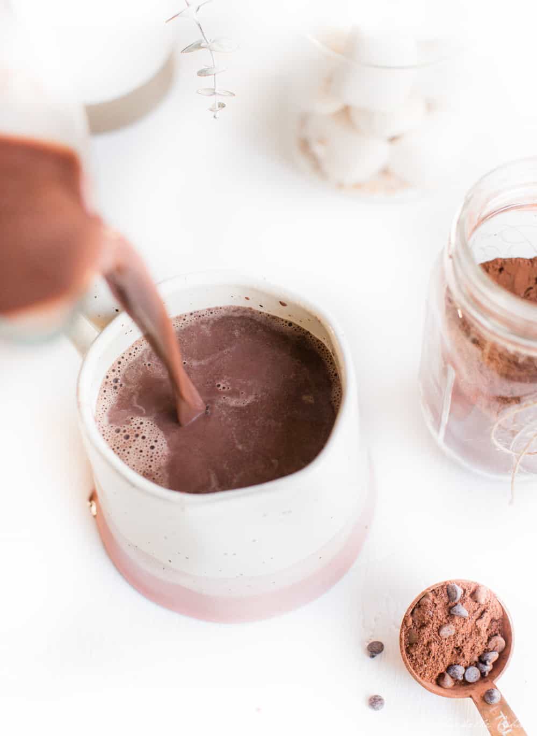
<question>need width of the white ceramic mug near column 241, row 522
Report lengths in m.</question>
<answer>0.092 m</answer>
